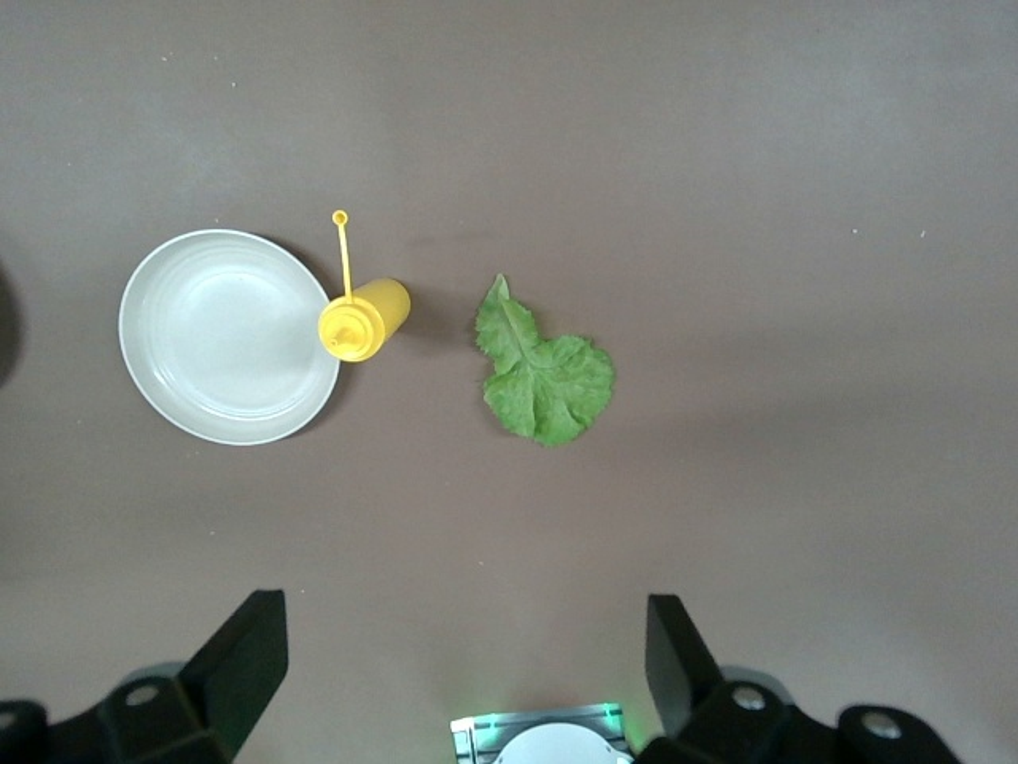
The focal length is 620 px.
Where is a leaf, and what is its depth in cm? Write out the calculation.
Position in the image: (549, 385)
Edges: (478, 332), (594, 418)
Size in the image = sqrt((594 - 478)**2 + (418 - 332)**2) = 144 px
True size ~ 14.0 cm
Depth = focal length * true size / size in the image = 620 * 14.0 / 144 = 60.3 cm
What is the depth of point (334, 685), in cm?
68.0
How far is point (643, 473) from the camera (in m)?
0.619
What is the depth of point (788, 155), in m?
0.540
